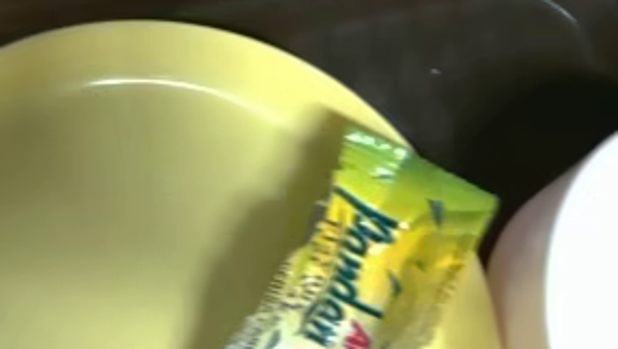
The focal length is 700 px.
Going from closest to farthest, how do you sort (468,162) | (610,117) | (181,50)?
(181,50) → (468,162) → (610,117)

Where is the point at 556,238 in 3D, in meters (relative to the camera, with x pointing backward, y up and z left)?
(-0.188, -0.015, -0.060)

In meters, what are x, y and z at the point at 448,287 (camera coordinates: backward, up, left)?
(-0.200, -0.030, -0.037)

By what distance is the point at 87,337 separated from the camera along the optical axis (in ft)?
0.604

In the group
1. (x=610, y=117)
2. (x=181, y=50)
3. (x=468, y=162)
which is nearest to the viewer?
(x=181, y=50)

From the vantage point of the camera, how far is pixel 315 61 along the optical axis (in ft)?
0.761

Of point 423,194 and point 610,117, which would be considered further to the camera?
point 610,117

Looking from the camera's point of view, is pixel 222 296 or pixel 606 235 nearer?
pixel 222 296

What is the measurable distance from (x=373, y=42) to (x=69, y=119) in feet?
0.349

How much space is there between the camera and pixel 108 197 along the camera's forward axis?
0.196 metres

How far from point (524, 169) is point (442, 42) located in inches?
2.02

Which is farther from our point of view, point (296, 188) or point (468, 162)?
point (468, 162)

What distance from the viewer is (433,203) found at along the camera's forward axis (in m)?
0.205

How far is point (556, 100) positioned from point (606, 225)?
4.7 cm

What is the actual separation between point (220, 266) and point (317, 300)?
0.100 feet

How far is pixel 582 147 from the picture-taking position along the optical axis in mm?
263

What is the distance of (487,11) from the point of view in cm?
26.3

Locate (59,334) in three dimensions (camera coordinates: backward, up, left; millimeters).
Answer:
(-181, -43, 67)

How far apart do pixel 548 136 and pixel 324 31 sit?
8.7cm

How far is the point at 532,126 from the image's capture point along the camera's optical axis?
0.847 feet

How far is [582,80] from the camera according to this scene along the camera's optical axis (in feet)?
0.889

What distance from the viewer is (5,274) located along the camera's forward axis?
0.179 meters

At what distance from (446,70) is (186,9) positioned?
92 millimetres
